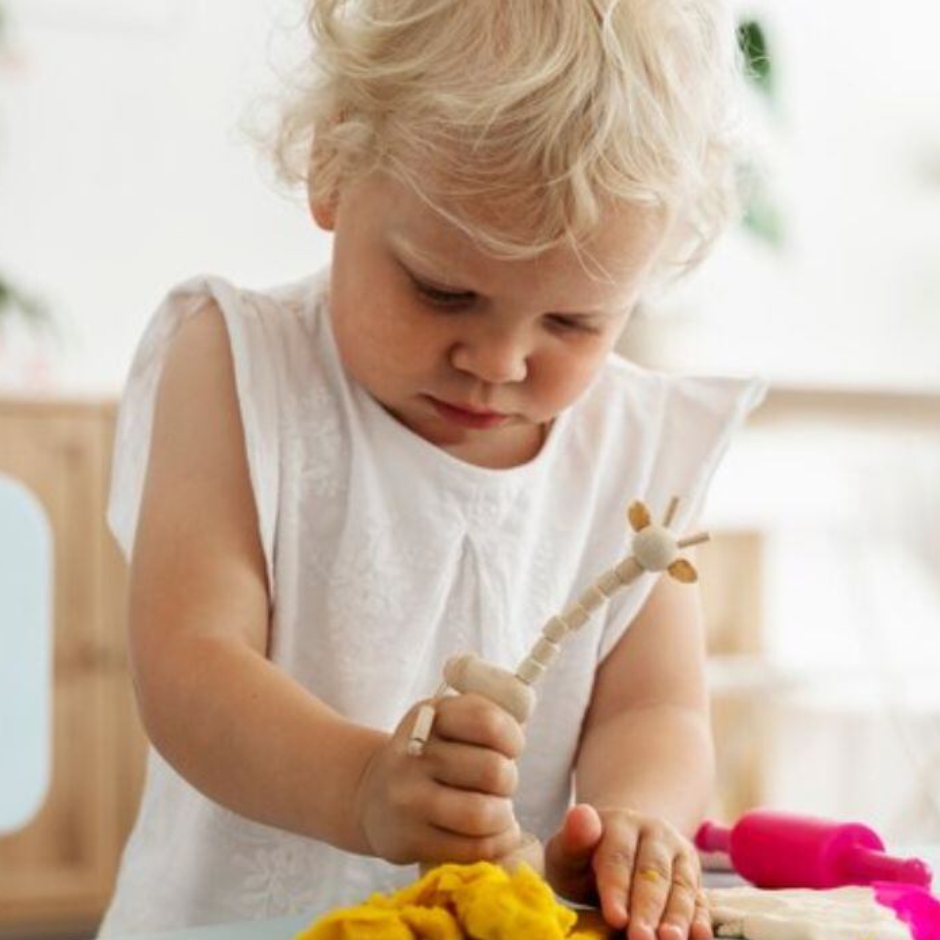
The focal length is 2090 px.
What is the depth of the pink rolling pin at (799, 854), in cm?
85.0
